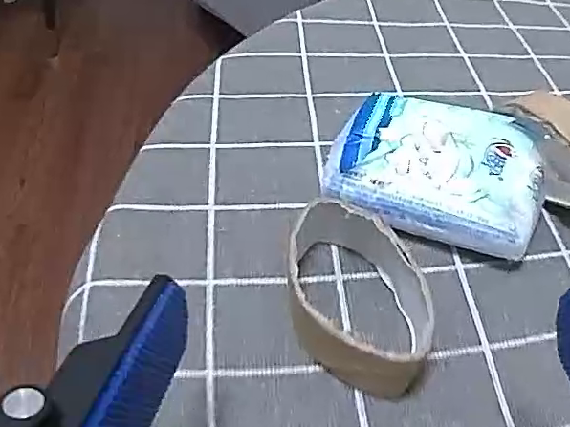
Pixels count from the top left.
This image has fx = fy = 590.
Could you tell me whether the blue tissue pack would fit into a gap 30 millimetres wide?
No
